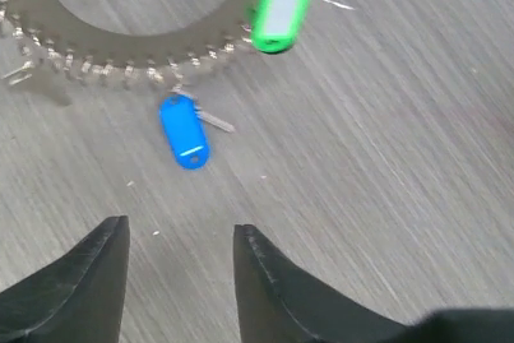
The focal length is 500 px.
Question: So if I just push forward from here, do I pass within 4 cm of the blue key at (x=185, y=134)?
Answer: No.

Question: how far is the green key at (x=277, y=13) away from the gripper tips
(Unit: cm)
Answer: 13.5 cm.

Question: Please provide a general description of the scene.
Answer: Two dark gripper fingers extend over a grey surface with a streaked, wood-like pattern. Ahead of them lies a blue tag with a slim metal piece beside it, and a green tag is partly visible at the top edge. A curved, shiny metallic band with small bead-like details occupies the upper left.

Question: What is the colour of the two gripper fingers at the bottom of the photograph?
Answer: Black.

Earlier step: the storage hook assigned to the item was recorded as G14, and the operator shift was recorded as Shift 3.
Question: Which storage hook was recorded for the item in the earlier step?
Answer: The recorded storage hook was G14.

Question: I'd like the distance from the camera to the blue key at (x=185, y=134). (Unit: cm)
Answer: 30.2 cm.

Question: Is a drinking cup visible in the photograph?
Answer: No, it is not.

